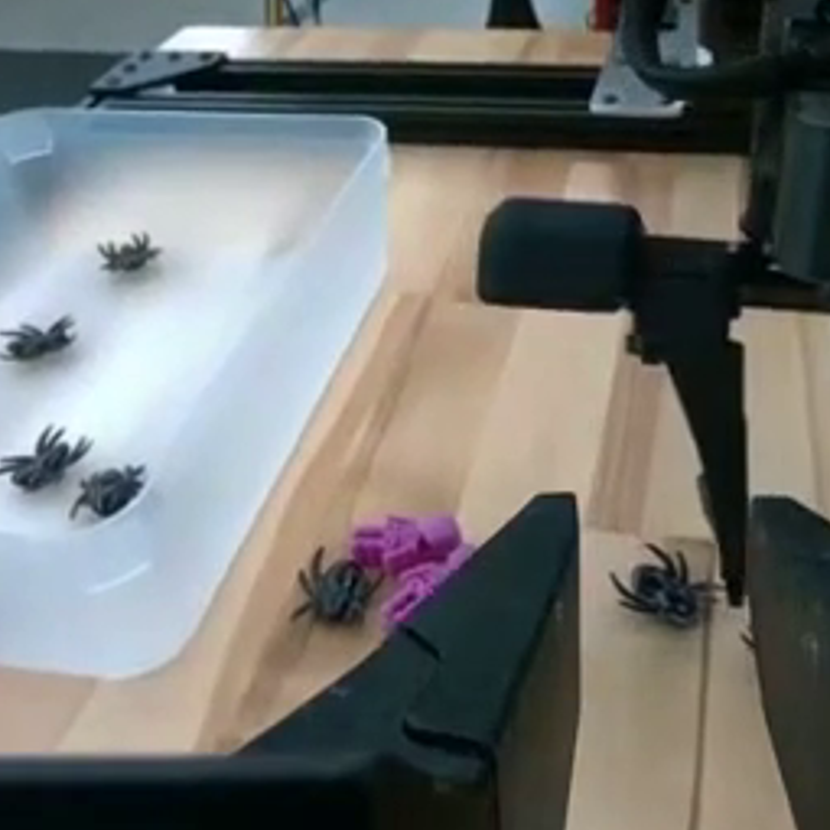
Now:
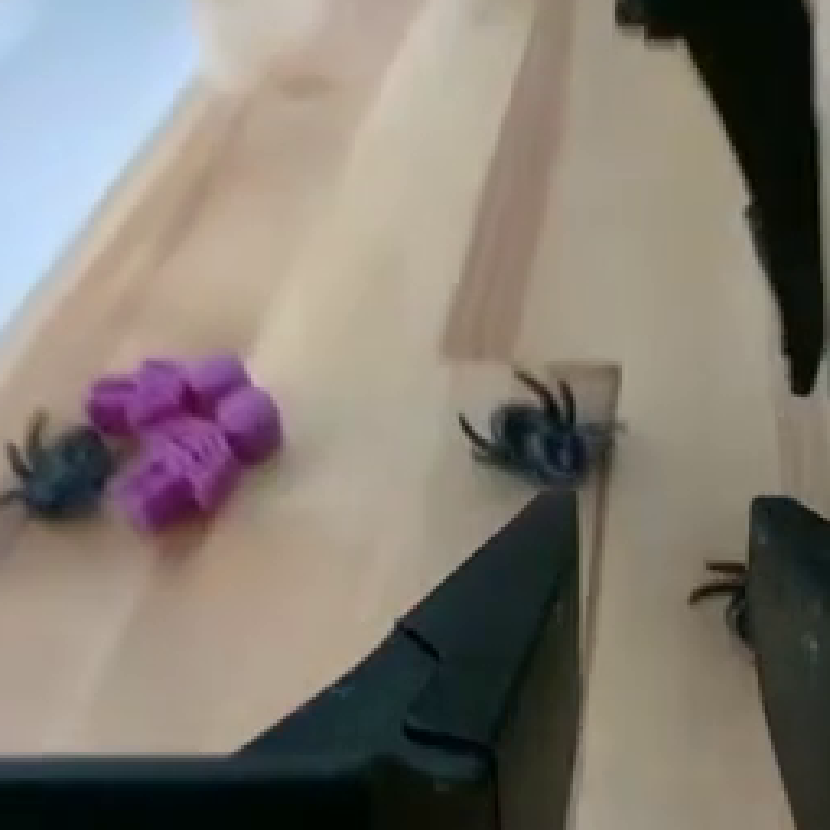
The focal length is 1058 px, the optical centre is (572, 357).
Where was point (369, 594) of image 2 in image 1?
hidden
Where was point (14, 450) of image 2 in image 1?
[303, 575]
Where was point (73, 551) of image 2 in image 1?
[351, 649]
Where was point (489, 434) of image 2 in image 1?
[630, 586]
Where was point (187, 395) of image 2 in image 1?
[422, 544]
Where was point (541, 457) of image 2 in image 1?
[666, 605]
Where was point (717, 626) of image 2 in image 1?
hidden
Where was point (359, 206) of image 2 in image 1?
[520, 401]
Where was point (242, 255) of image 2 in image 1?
[438, 435]
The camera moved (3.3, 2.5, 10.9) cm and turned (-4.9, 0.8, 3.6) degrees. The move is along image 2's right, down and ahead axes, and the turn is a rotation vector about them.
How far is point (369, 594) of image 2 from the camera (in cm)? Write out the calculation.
Same point in image 1: hidden, so can't triangulate
Depth by eye ≈ 19.3 cm
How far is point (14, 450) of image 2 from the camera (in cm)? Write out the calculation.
Same point in image 1: (303, 575)
Lens distortion: small
Corrected for the turn = (303, 575) rotated by (4.9, -0.8, -3.6) degrees = (302, 499)
Shift in x = 302 - 14 = 288 px
Pixels from centre = 302 - 572 = -270 px
Depth = (focal length * move right - pixels from centre * move ahead) / shift = (1058 * 3.3 - (-270) * 10.9) / 288 = (3491.4 - (-2943)) / 288 = 6434.4 / 288 = 22.3 cm
